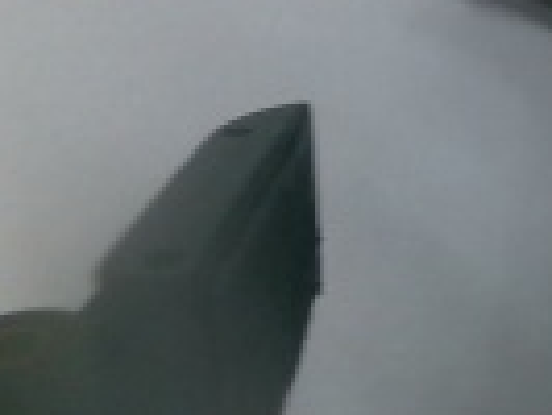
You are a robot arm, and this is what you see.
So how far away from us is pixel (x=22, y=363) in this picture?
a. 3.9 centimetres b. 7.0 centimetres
b.
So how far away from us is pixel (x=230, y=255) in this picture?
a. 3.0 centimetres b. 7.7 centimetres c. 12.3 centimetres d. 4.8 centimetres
b.
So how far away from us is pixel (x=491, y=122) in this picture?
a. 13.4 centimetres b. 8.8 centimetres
a.
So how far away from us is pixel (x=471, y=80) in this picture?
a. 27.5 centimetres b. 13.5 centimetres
b.
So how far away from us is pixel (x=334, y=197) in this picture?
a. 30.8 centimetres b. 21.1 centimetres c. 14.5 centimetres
c.
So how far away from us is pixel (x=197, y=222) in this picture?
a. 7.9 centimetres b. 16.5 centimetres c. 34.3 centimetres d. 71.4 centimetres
a.
